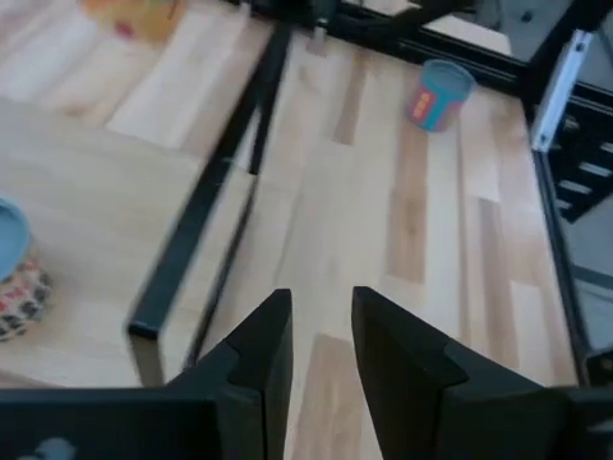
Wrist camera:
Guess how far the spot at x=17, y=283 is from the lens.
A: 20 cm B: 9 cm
A: 20 cm
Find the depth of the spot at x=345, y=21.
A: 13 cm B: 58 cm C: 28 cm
B: 58 cm
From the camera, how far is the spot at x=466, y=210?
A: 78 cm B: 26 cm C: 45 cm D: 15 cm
C: 45 cm
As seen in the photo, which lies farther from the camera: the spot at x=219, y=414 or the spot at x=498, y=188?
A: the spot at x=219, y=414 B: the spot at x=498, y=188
B: the spot at x=498, y=188
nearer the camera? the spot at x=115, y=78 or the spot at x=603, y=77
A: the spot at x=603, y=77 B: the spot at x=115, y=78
B: the spot at x=115, y=78
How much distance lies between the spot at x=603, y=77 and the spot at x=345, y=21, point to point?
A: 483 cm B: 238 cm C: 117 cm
B: 238 cm
